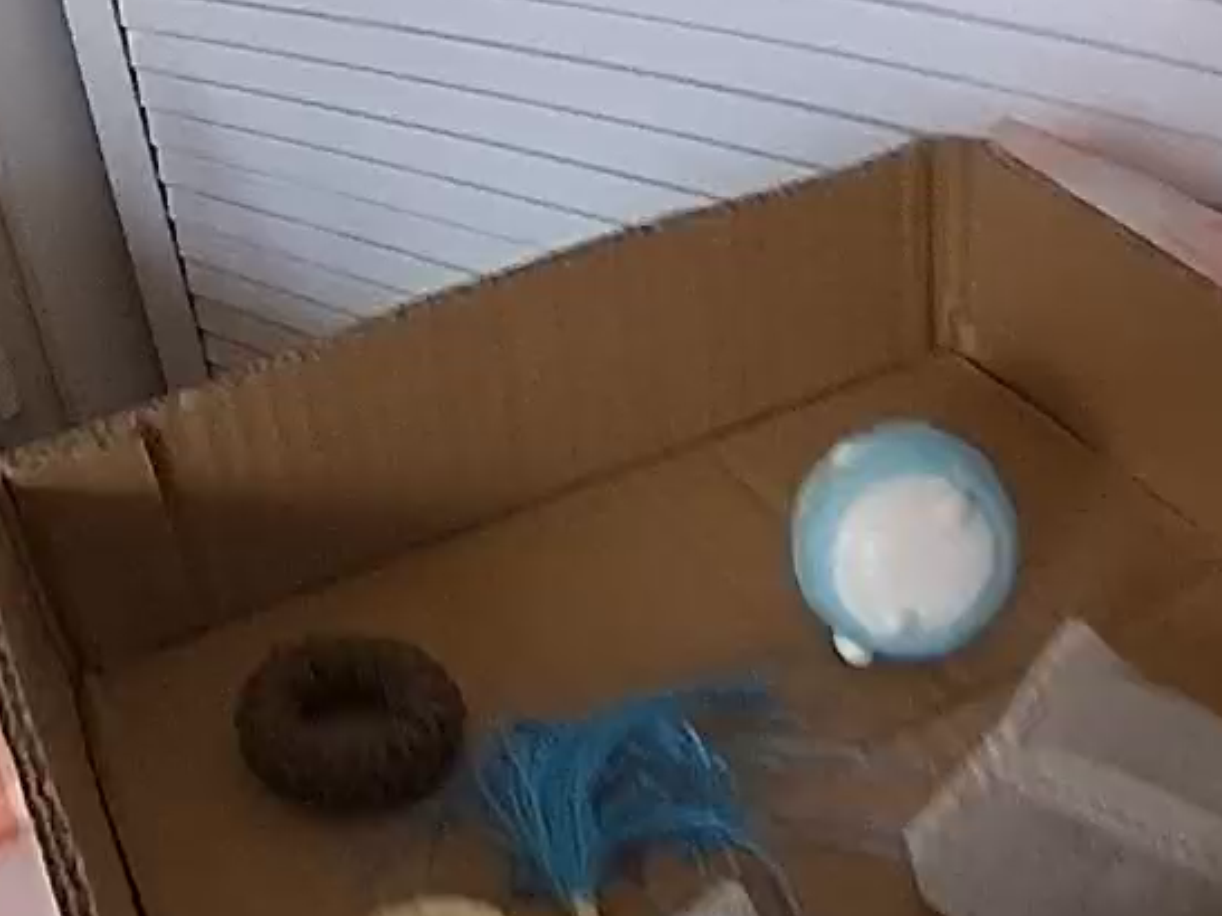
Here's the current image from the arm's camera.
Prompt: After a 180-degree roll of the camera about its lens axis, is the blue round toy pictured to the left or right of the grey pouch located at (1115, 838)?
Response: Right.

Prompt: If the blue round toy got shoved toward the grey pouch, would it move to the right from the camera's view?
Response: Yes.

